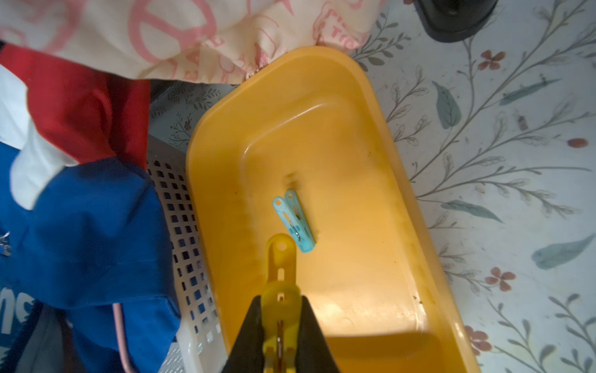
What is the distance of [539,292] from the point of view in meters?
0.15

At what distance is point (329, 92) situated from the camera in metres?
0.19

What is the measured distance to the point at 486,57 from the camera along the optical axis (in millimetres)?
161

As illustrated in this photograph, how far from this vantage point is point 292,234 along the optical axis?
0.20m

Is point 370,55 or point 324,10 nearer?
point 324,10

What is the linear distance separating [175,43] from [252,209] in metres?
0.17

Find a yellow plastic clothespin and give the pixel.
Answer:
[282,262]

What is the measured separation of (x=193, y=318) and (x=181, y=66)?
0.15 m

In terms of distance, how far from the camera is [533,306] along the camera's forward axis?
0.507 ft

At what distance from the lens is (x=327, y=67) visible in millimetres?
150

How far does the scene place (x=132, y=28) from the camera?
76mm

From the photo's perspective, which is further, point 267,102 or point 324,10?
point 267,102

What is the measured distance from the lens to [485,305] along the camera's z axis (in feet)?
0.54

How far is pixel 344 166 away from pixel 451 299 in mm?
112

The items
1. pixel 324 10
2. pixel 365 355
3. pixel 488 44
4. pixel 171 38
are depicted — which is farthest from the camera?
pixel 365 355

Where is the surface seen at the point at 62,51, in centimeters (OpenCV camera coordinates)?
(-8.0, -4.2, 6.8)

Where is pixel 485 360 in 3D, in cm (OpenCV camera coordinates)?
(13.1, 11.4, 16.5)

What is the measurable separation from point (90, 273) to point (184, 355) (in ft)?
0.24
